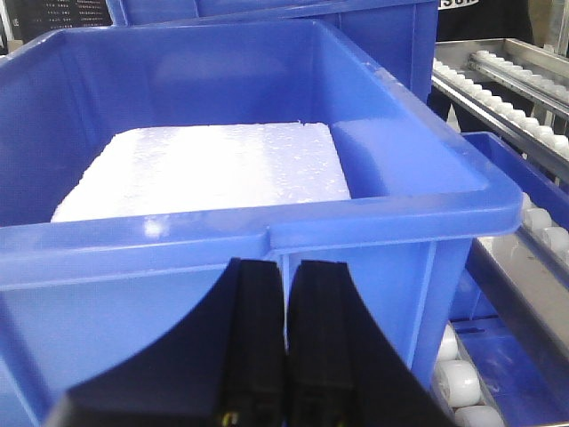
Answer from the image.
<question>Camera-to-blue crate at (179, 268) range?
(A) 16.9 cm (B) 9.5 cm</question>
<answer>A</answer>
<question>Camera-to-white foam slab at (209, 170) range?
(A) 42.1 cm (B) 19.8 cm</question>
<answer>A</answer>
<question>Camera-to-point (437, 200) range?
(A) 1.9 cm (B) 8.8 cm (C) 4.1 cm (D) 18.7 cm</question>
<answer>D</answer>
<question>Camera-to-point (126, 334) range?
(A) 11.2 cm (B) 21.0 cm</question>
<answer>B</answer>
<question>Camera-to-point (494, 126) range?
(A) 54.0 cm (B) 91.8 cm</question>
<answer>B</answer>
